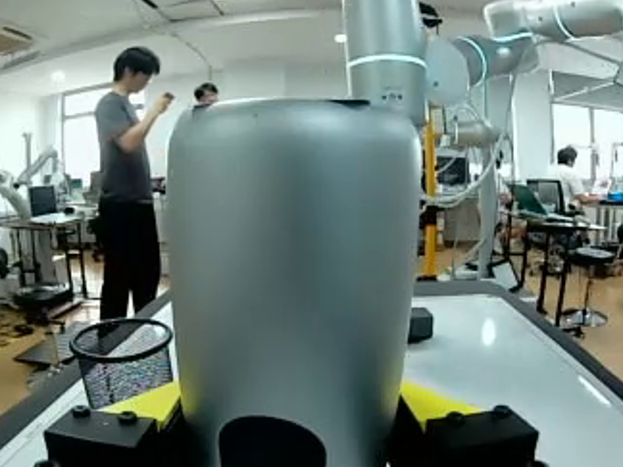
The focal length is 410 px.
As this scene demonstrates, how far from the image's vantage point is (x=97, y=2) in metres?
2.84

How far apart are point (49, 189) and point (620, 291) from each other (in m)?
4.77

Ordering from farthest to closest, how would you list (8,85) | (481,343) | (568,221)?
(8,85)
(568,221)
(481,343)

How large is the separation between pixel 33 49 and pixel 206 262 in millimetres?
5097

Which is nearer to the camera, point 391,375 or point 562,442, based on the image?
point 391,375

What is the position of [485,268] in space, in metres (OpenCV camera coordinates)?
(1.043, 0.204, 2.275)

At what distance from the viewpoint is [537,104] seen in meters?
4.97

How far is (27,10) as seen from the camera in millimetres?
2572

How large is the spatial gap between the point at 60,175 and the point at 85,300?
49.00 inches

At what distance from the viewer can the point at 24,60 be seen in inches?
142.31

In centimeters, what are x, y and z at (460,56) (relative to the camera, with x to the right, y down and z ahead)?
(20.6, -24.3, 49.6)

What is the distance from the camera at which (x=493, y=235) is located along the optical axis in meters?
2.29

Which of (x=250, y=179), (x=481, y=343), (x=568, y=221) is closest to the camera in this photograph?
(x=250, y=179)

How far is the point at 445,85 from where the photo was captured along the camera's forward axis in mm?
487

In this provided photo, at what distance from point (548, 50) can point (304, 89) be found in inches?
129.99

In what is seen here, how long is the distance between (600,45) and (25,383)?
6.19 m

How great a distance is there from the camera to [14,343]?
2.08 meters

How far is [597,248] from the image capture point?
246.1cm

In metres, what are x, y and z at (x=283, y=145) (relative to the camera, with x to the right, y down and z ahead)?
(-0.005, -0.015, 0.070)

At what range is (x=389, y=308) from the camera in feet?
0.27

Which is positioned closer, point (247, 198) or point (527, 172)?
point (247, 198)

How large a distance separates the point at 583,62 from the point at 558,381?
227.70 inches

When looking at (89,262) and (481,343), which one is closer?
(481,343)
